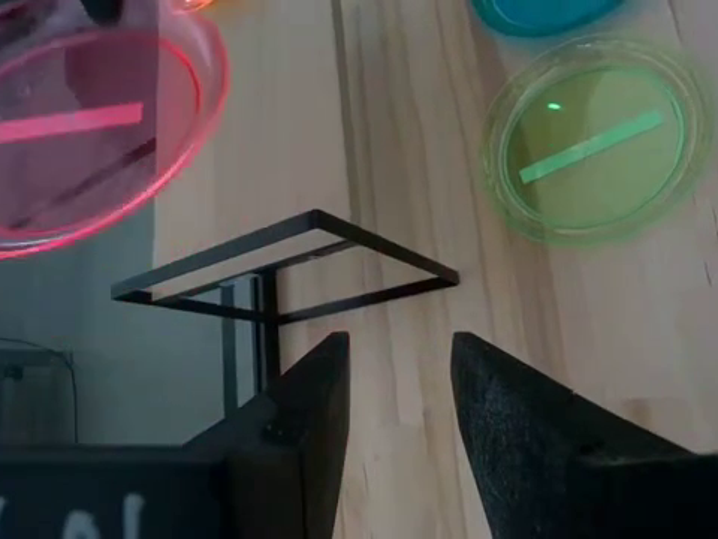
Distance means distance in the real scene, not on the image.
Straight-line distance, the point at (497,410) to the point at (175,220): 34.6 cm.
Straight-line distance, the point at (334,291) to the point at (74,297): 239.5 cm.
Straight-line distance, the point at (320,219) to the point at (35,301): 298.2 cm.
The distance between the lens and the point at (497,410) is 7.9 cm.
